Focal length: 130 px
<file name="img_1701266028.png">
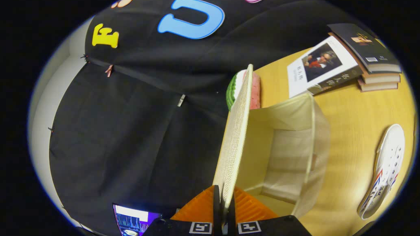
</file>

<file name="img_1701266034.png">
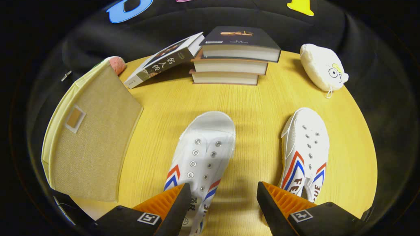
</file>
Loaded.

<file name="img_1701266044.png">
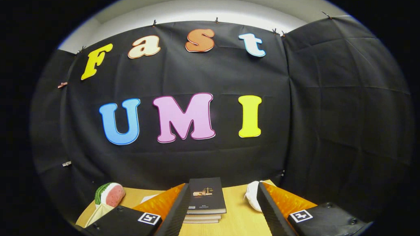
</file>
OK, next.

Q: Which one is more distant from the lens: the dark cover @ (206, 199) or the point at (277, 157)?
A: I think the point at (277, 157).
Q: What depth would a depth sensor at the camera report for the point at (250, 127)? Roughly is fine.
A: I'd estimate 90 cm.
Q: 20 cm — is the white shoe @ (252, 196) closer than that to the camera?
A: No.
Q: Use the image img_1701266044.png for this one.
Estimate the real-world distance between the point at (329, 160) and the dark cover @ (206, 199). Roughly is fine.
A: 82 cm or so.
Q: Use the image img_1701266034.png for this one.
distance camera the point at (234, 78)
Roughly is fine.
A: Approximately 32 cm.
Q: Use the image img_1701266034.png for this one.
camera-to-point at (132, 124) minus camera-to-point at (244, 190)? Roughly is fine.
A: About 11 cm.
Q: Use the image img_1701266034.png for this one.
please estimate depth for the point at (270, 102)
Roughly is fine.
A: Approximately 28 cm.
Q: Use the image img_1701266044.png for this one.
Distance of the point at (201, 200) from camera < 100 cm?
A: Yes.
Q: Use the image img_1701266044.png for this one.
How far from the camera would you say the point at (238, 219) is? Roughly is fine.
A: Estimated at 40 cm.
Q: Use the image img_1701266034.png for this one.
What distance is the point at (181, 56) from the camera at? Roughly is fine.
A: Looks like 28 cm.
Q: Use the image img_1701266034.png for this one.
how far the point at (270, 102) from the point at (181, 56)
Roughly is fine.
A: Just about 24 cm.
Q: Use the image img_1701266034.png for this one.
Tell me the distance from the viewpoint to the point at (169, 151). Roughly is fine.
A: Roughly 25 cm from the viewpoint.
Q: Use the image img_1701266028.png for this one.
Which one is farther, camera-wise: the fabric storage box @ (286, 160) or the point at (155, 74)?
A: My answer is the point at (155, 74).
